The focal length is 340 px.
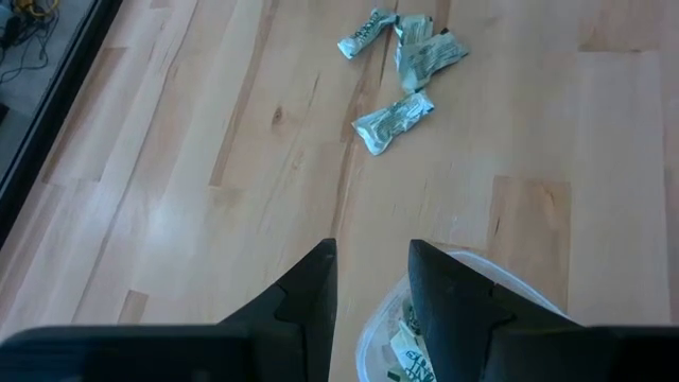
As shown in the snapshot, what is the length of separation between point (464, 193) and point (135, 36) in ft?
1.320

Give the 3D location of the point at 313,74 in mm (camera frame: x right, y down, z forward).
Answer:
(-25, -100, 289)

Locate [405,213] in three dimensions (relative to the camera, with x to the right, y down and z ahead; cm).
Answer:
(4.1, 1.3, 22.6)

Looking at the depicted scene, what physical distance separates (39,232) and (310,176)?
0.285m

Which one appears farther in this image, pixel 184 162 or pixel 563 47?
pixel 184 162

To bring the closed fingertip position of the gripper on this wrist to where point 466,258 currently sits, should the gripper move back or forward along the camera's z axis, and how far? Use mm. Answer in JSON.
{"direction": "forward", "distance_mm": 96}

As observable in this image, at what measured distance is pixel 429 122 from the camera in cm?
24.2

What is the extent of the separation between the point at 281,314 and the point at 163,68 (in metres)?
0.374

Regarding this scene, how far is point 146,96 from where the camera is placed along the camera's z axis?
349mm

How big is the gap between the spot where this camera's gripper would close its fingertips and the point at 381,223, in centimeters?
12.1

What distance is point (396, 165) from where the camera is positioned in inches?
9.43

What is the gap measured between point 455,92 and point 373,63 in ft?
0.233

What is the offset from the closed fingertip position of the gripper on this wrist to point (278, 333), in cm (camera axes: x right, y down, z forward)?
(-1.8, -0.1, -6.5)

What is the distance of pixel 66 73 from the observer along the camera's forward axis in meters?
0.383

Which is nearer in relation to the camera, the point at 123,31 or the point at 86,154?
the point at 86,154

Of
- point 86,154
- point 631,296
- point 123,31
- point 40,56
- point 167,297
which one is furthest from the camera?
point 40,56

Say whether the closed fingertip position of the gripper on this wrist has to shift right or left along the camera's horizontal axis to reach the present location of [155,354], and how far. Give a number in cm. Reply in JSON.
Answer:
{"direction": "left", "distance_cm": 3.0}

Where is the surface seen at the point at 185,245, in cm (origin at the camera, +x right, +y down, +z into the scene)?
(-12.6, 4.1, 27.3)

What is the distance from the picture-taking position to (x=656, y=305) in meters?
0.171

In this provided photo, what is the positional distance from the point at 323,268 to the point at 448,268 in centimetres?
3.0

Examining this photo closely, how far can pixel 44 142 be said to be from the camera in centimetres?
36.5

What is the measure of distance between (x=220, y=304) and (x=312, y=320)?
207 mm

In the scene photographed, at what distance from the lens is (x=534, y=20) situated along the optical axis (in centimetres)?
24.3

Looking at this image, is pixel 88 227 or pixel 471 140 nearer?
pixel 471 140

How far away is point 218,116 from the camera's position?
1.010ft

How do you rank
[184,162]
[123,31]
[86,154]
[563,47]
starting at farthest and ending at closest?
1. [123,31]
2. [86,154]
3. [184,162]
4. [563,47]

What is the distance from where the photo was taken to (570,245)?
191mm
